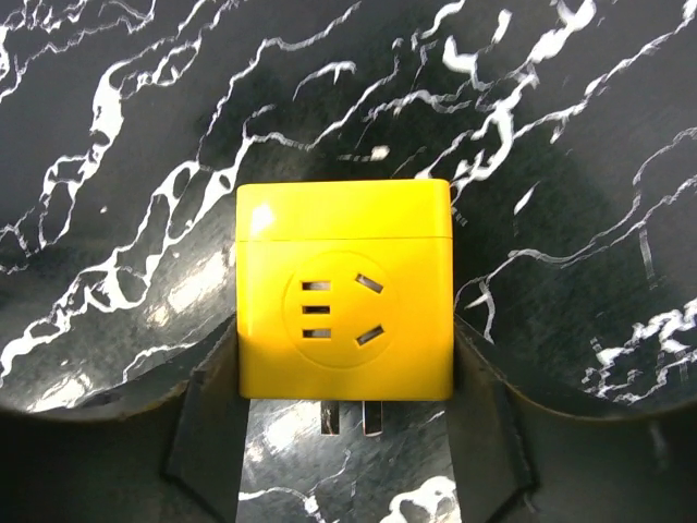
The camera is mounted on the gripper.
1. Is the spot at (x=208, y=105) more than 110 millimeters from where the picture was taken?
yes
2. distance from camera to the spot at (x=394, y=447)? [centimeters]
It's roughly 17.1 centimeters from the lens.
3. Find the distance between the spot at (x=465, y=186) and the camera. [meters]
Its depth is about 0.167 meters.
